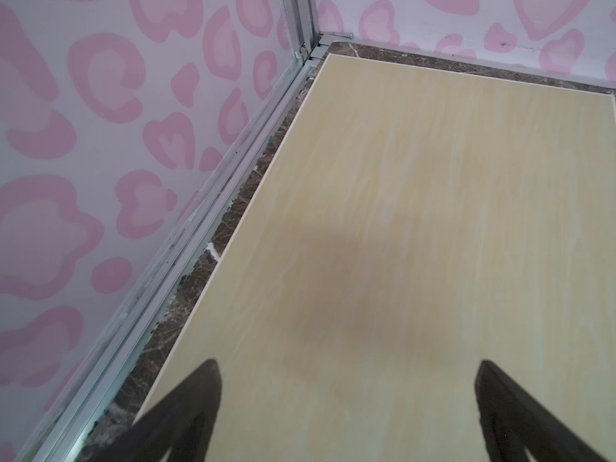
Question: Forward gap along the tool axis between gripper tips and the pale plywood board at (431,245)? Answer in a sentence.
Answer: The fingertips would come level with the pale plywood board at (431,245) after a forward move of 121 millimeters.

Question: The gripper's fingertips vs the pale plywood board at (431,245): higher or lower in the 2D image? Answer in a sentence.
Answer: In the 2D image, the gripper's fingertips appear lower than the pale plywood board at (431,245).

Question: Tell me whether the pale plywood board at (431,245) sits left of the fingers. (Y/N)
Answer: N

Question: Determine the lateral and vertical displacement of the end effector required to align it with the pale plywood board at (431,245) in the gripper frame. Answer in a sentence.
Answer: To center the pale plywood board at (431,245) on the tool axis, the gripper moves 67 millimeters right and 24 millimeters down.

